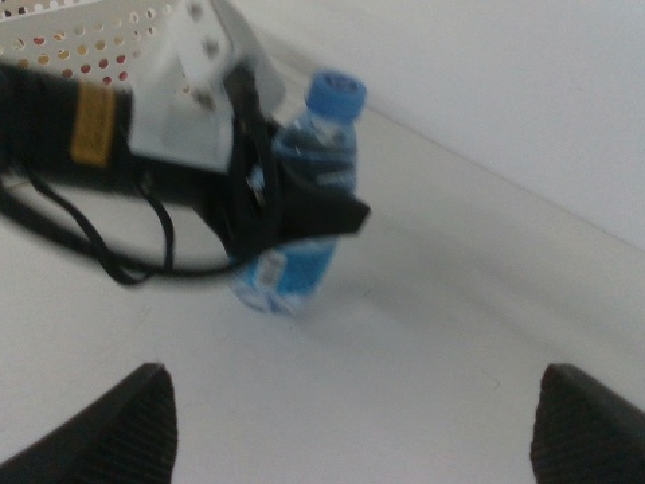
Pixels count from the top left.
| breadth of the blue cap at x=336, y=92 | 0.029 m. |
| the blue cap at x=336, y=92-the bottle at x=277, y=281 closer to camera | The blue cap. |
